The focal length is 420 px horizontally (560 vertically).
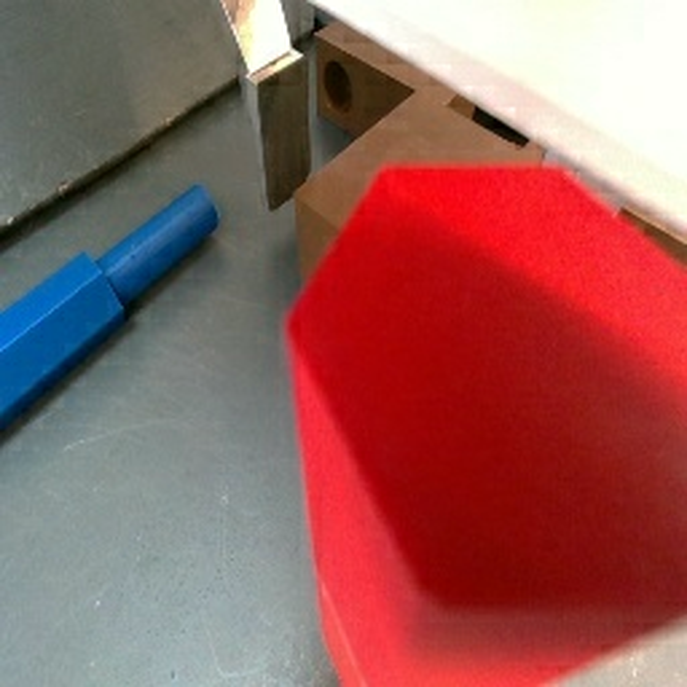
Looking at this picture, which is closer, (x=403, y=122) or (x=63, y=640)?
(x=63, y=640)

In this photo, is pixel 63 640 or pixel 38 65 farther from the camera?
pixel 38 65

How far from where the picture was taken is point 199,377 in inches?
5.56

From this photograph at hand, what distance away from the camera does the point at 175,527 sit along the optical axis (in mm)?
117

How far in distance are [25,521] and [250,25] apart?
0.434ft

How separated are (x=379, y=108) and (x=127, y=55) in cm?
11.8

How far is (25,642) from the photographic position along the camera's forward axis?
10.4 centimetres

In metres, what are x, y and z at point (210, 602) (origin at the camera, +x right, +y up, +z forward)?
(-0.032, -0.050, 0.108)

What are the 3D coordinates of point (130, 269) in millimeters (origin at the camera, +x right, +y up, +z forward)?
(-71, 20, 145)

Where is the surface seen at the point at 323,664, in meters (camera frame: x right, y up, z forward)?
(-0.003, -0.058, 0.102)

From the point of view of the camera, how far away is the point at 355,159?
0.149 m

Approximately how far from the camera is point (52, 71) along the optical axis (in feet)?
0.576

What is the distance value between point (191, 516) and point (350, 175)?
0.314 ft

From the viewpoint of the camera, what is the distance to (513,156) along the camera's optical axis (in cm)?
14.4

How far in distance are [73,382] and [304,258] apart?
8.4 cm

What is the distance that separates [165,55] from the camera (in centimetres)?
20.2

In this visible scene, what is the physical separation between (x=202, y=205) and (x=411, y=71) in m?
0.099

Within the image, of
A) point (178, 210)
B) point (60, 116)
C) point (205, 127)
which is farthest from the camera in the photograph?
point (205, 127)

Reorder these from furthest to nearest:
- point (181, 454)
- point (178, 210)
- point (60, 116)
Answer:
point (60, 116)
point (178, 210)
point (181, 454)

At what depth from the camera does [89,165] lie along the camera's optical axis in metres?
0.184

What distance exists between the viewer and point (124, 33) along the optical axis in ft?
0.628

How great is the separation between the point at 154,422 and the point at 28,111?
12.0cm

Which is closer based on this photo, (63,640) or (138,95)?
(63,640)
